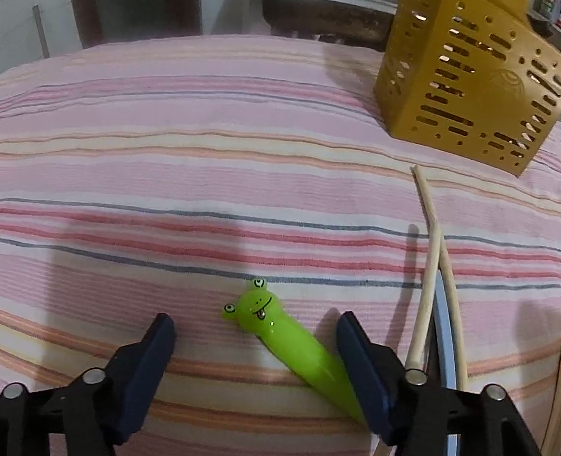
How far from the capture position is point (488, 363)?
0.370ft

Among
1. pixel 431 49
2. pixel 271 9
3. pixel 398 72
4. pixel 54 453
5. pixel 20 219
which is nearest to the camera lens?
pixel 54 453

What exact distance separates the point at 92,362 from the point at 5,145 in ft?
0.688

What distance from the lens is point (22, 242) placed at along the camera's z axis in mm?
120

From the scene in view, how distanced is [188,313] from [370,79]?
0.263m

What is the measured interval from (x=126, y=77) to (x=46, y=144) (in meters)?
0.101

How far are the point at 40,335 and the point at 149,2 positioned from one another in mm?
1553

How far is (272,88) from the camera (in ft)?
0.729

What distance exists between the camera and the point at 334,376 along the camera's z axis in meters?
0.101

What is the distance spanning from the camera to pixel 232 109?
0.199 m

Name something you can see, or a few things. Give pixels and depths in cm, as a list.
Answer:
- green frog-headed utensil handle [288, 341]: 10.7 cm

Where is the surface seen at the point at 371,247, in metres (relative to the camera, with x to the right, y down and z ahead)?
(0.046, 0.009, 0.145)

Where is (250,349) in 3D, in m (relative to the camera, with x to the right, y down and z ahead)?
(-0.011, 0.048, 0.111)

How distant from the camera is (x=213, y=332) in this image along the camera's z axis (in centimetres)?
11.3

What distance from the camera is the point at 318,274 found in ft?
0.439

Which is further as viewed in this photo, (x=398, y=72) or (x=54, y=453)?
(x=398, y=72)

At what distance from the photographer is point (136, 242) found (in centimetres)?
13.1
